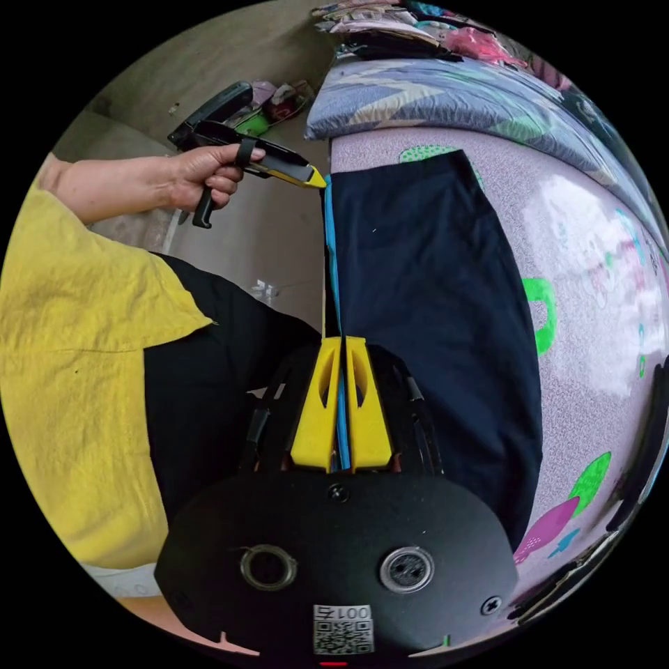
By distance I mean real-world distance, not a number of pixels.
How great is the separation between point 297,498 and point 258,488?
12 mm

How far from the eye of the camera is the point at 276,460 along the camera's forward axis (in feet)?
0.185

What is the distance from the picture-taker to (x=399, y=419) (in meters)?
0.070

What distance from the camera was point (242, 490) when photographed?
0.043m

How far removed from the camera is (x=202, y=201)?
0.581ft

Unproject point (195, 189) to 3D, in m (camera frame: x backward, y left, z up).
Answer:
(-0.164, 0.178, 0.188)

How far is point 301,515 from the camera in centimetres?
3.9

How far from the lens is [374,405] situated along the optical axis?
0.248 ft

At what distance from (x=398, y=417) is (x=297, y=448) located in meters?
0.039

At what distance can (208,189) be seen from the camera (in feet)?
0.569

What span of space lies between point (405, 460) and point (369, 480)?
1.7 cm

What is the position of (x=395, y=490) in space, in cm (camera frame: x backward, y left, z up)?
(-4.3, -1.6, -4.2)

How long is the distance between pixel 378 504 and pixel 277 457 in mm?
36

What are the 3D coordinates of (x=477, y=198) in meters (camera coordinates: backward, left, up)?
(-0.205, -0.215, 0.215)

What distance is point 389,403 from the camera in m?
0.076

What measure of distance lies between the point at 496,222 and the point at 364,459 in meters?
0.330

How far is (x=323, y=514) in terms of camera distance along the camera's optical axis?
0.128 feet

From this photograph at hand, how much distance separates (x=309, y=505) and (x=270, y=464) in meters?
0.021
